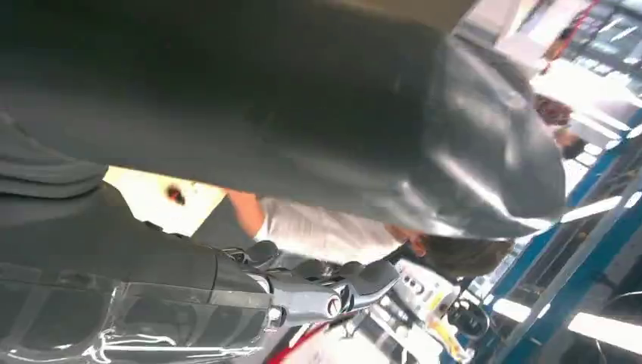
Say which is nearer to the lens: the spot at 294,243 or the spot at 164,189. The spot at 164,189.
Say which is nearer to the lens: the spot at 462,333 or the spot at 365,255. The spot at 365,255.
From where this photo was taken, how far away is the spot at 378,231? Roughly 815 mm.
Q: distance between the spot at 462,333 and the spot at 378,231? Roughly 1501 mm.
